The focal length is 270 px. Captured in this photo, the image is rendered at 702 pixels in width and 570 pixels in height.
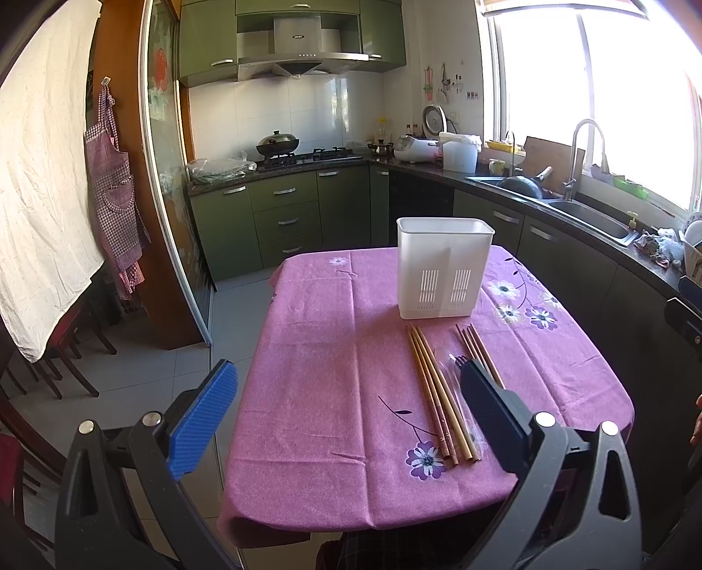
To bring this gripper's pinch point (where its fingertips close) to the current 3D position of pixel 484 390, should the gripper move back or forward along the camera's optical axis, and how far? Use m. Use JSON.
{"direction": "back", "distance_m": 0.041}

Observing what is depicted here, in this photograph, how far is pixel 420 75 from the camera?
1632mm

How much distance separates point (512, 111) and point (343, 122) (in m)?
1.45

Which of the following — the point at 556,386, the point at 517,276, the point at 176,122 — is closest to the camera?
the point at 556,386

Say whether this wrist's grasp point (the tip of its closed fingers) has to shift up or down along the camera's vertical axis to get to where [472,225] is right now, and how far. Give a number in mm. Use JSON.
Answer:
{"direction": "up", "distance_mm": 138}

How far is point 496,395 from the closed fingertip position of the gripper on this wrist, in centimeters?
7.3

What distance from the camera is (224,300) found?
70.80 inches

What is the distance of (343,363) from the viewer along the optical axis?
0.38m

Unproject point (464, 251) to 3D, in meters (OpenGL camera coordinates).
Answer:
(0.170, 0.053, -0.368)

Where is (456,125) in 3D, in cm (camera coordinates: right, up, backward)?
(77.5, 116.6, -156.3)

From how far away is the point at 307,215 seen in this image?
1.88 metres

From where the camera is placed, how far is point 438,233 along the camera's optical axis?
1.162 ft

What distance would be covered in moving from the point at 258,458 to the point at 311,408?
9.4 cm

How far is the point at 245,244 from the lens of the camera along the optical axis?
1809 millimetres

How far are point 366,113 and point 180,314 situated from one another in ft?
7.33

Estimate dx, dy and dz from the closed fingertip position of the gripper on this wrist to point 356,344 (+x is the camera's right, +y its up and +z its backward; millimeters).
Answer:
(12, -51, -276)

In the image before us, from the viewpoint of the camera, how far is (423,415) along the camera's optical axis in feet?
0.96

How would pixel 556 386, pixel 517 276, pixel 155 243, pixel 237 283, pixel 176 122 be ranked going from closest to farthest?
pixel 556 386 < pixel 517 276 < pixel 155 243 < pixel 176 122 < pixel 237 283

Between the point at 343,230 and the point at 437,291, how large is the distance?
1.71 m

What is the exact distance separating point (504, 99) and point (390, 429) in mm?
1962

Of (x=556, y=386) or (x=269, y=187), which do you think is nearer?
(x=556, y=386)

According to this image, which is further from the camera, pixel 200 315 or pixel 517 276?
pixel 200 315

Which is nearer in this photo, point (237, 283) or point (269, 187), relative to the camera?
point (269, 187)

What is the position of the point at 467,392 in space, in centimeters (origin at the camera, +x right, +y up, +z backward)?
(5.2, -4.5, -10.2)

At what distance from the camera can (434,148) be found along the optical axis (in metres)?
1.47

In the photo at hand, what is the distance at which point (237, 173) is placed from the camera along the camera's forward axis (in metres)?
1.62

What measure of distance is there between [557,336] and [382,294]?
350 millimetres
